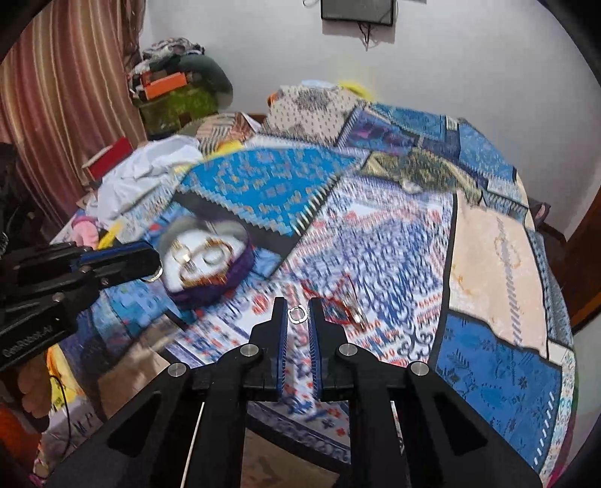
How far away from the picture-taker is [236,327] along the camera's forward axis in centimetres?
15.3

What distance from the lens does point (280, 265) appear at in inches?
9.19

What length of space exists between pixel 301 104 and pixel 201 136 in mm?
600

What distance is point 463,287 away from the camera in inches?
6.46

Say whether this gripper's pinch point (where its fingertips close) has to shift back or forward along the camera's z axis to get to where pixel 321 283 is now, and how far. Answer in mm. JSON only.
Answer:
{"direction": "forward", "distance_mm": 45}

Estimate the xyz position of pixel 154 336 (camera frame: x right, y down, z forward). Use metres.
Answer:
(-0.125, 0.080, 0.174)

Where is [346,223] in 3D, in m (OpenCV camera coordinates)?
(0.063, -0.030, 0.267)

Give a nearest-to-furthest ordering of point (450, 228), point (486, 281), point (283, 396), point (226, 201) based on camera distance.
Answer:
1. point (283, 396)
2. point (486, 281)
3. point (450, 228)
4. point (226, 201)

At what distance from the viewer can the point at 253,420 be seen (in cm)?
9.9

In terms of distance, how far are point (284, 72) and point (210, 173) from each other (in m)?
1.346

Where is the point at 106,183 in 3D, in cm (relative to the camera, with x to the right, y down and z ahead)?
(-68.7, -24.1, 62.6)

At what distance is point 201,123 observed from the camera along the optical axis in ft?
3.225

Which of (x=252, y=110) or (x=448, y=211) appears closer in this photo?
(x=448, y=211)

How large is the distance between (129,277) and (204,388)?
8.3cm

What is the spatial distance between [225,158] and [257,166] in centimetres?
5.4

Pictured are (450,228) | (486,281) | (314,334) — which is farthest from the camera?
(450,228)

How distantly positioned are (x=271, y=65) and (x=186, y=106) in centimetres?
62.1

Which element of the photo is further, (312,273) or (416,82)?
(416,82)

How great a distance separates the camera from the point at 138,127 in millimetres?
1287

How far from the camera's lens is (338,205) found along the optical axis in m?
0.285

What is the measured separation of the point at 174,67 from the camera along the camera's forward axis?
1.002 m

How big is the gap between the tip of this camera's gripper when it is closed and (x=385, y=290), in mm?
76

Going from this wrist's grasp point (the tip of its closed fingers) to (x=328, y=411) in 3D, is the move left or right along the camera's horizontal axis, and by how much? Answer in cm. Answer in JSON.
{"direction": "right", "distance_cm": 1.8}

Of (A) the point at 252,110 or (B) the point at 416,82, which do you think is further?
(A) the point at 252,110

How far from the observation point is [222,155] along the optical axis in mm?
349

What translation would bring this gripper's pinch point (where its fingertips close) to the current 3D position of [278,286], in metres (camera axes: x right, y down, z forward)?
(-0.012, -0.007, 0.049)

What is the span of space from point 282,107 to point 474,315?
63.1cm
